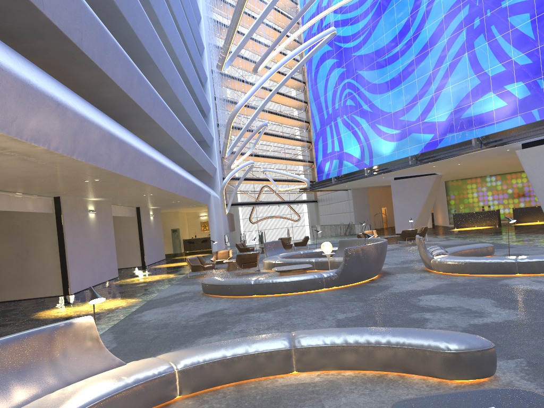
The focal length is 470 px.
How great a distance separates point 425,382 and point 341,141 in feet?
111

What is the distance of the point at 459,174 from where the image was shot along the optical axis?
116ft

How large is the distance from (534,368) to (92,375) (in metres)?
4.66

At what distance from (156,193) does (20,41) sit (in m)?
8.83

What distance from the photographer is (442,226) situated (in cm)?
4004

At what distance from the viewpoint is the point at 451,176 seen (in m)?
36.4

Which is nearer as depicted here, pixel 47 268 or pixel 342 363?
pixel 342 363

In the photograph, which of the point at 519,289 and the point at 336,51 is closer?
the point at 519,289

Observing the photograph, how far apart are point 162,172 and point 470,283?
1090 cm

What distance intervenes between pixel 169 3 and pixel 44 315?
19.9m

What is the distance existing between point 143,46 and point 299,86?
1799 inches

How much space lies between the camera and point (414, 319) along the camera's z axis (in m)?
7.67

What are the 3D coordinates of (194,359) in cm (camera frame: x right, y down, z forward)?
(-86, 155, 521)

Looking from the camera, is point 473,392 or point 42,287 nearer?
point 473,392

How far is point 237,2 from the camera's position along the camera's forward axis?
16083 millimetres

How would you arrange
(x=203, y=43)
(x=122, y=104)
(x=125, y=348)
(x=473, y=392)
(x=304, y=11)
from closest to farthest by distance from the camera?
(x=473, y=392) → (x=125, y=348) → (x=122, y=104) → (x=304, y=11) → (x=203, y=43)

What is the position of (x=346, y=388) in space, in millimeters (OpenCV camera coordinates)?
(786, 1768, 4956)

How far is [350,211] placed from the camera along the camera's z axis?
48.1m

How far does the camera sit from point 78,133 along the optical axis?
9086mm

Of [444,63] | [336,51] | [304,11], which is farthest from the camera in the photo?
[336,51]

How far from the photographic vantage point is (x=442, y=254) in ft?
42.5

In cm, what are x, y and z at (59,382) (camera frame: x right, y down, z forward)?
(-211, 161, 468)

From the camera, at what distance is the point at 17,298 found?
16262 mm
